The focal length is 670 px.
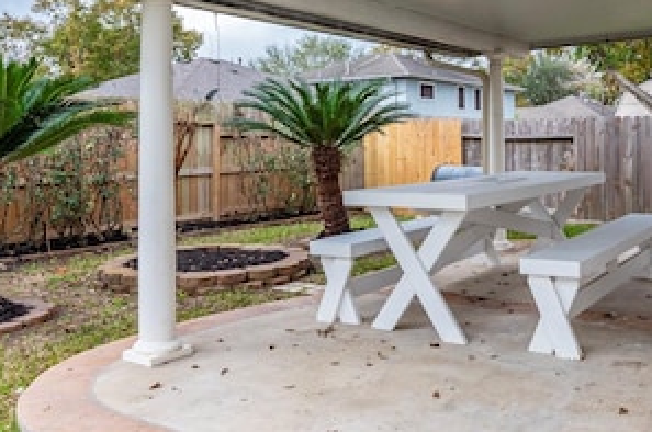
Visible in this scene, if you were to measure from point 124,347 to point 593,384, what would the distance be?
8.77 feet

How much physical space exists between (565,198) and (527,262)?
2939mm

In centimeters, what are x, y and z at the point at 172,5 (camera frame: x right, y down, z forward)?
(-87, -124, 408)

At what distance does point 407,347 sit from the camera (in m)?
4.03

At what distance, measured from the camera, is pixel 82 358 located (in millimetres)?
4213

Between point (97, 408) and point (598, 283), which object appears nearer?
point (97, 408)

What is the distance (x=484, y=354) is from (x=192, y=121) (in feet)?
18.7

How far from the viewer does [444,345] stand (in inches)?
157

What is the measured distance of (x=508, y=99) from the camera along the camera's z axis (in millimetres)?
25571

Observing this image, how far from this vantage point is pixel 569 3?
17.0 ft

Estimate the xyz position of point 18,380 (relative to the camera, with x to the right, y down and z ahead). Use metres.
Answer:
(-1.55, 0.82, 4.08)

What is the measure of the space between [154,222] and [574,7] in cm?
376

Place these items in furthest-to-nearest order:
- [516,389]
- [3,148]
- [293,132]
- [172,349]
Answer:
[293,132] → [3,148] → [172,349] → [516,389]

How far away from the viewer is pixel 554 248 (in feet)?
12.8

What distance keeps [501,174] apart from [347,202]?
2497mm

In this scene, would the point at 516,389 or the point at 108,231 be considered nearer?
the point at 516,389

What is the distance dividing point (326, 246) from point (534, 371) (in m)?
1.61

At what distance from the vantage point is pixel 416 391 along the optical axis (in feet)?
10.9

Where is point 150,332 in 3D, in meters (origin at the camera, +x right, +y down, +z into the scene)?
(-0.91, 0.61, 4.06)

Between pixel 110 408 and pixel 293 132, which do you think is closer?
pixel 110 408

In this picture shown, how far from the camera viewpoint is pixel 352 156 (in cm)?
1167

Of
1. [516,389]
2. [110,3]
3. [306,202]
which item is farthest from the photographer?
[110,3]

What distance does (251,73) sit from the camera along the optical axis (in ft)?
61.3
